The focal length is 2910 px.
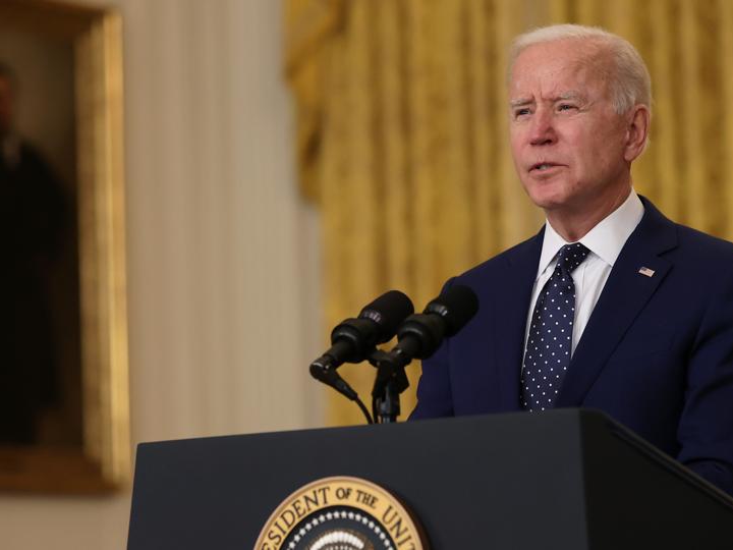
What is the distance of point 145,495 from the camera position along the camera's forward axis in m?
5.03

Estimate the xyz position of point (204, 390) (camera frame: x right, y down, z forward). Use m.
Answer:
(-0.78, 0.55, 13.98)

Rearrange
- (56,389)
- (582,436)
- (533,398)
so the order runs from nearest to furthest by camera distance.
(582,436) → (533,398) → (56,389)

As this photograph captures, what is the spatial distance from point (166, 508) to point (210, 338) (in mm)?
9149

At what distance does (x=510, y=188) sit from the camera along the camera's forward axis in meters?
14.0

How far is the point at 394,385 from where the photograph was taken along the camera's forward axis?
4965 millimetres

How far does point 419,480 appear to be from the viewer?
14.2 ft

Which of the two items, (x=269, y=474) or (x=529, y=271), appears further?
(x=529, y=271)

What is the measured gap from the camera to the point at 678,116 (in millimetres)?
12725

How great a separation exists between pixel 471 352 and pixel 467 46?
8.20 metres

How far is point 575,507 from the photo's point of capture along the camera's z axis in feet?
13.1

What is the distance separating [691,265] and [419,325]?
1280 mm

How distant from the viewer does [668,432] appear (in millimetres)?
5832

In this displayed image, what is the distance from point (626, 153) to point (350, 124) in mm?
8104

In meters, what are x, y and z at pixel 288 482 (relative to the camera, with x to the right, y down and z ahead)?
(-0.12, 0.32, 4.56)

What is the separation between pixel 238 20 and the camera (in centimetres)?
1478

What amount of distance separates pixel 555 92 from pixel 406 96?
832 cm

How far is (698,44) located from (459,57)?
2.02 m

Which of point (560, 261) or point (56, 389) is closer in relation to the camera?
point (560, 261)

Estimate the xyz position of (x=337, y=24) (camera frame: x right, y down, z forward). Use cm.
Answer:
(-15, -128, 1491)

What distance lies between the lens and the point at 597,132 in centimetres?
655

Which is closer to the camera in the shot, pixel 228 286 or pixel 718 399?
pixel 718 399

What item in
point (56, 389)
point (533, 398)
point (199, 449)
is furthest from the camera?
point (56, 389)
